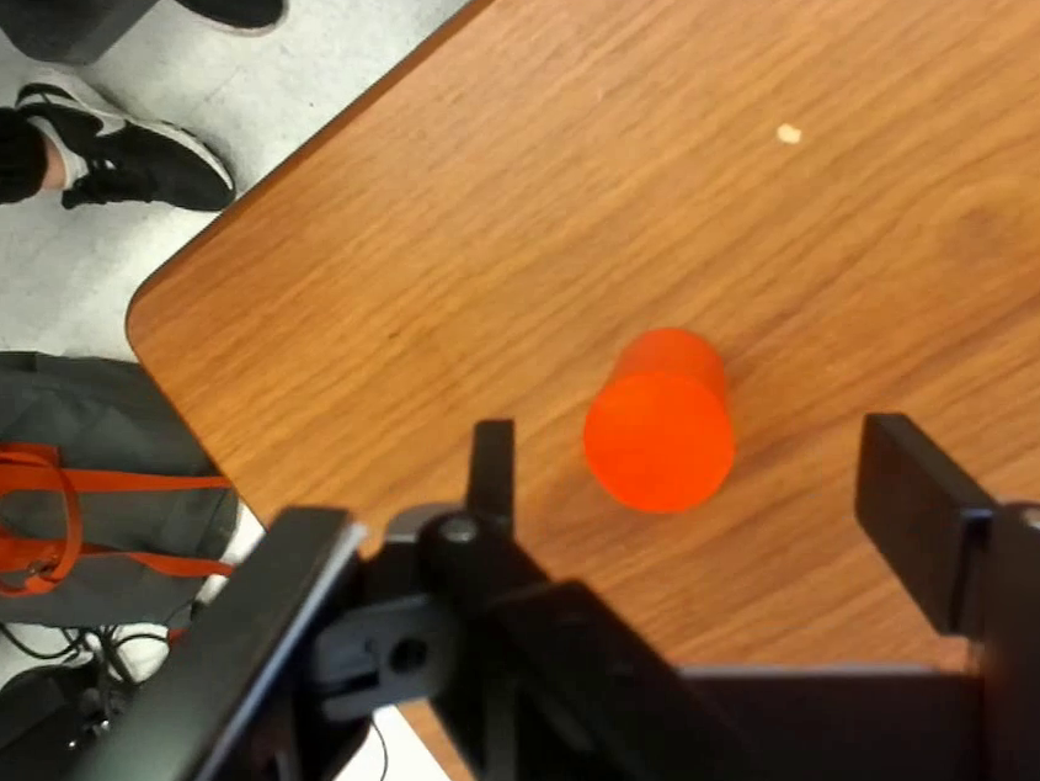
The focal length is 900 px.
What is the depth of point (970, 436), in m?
0.231
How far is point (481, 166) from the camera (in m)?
0.243
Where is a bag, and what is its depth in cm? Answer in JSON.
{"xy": [62, 503], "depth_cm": 96.6}
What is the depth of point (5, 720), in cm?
108.6
